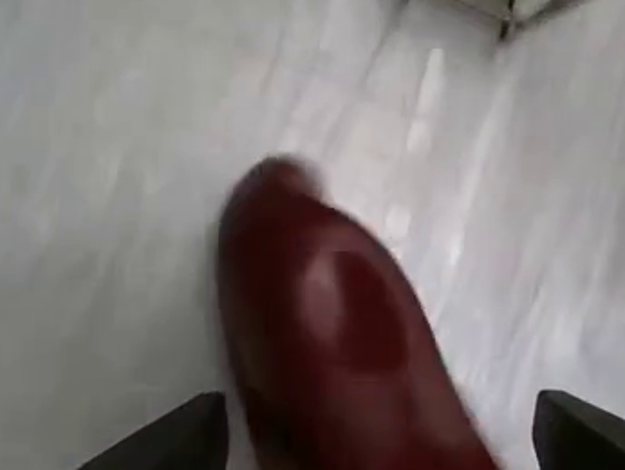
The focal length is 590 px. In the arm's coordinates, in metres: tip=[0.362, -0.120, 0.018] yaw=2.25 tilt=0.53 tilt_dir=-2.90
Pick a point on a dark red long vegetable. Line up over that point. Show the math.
Dark red long vegetable: at (347, 378)
Where the gripper would land: (376, 419)
Offset right in the picture ~ -0.005 m
Offset up in the picture ~ 0.008 m
Picture right, in the arm's axes = (cos(yaw), sin(yaw)) = (cos(2.25), sin(2.25)) = (-0.628, 0.778)
Picture up, in the arm's axes = (-sin(yaw), cos(yaw)) = (-0.778, -0.628)
Move = offset right * picture right + offset up * picture up = -0.005 * (-0.628, 0.778) + 0.008 * (-0.778, -0.628) = (-0.003, -0.009) m
Target = tip + move = (0.362, -0.120) + (-0.003, -0.009) = (0.359, -0.129) m
Length of the move = sqrt((-0.003)**2 + (-0.009)**2) = 0.009 m
Already lined up (within 0.02 m)? 0.009 < 0.02, so yes
